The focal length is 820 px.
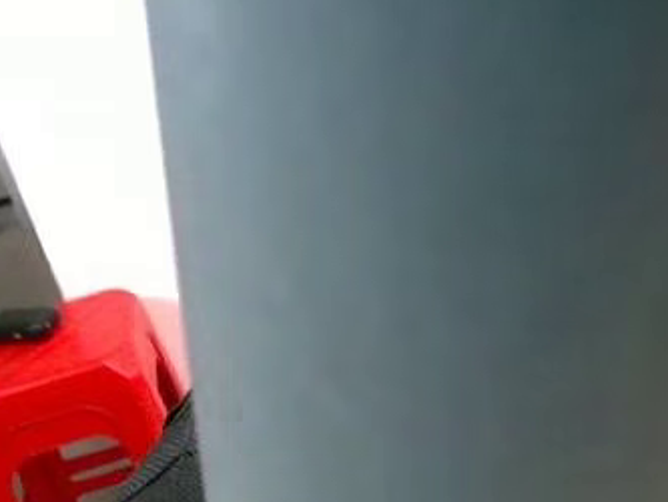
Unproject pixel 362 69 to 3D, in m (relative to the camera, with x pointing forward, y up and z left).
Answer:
(0.041, 0.009, -0.001)

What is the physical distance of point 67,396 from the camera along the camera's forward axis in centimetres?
101.1

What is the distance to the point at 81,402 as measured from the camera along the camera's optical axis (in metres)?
1.017

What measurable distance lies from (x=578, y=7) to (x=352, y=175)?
0.014 meters

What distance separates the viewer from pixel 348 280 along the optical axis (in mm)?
46

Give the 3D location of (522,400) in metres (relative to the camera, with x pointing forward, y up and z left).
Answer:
(0.045, -0.008, -0.011)

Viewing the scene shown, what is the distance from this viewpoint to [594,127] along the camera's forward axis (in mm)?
39

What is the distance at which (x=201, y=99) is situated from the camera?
1.87 inches

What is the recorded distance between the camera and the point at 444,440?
0.047m

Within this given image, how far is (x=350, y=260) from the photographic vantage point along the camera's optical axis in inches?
1.79

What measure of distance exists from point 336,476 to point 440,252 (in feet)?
0.056

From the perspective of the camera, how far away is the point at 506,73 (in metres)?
0.039

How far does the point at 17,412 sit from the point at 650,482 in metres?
1.058

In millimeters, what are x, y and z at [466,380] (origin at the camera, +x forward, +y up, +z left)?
(46, -7, -8)

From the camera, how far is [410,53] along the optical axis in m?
0.040
